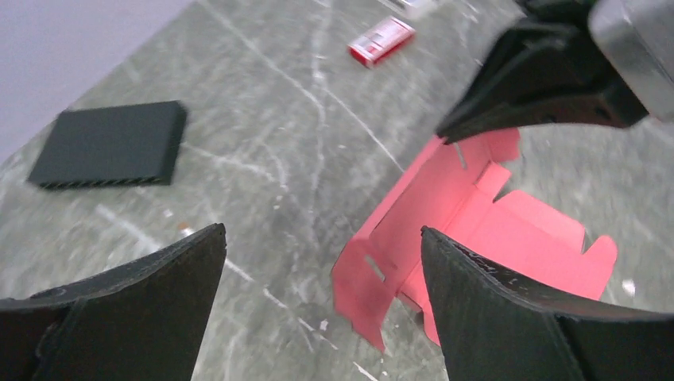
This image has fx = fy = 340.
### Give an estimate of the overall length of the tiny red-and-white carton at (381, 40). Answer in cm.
~7.6 cm.

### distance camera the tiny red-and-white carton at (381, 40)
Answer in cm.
~40.8 cm.

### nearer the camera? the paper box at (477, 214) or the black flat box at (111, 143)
The paper box.

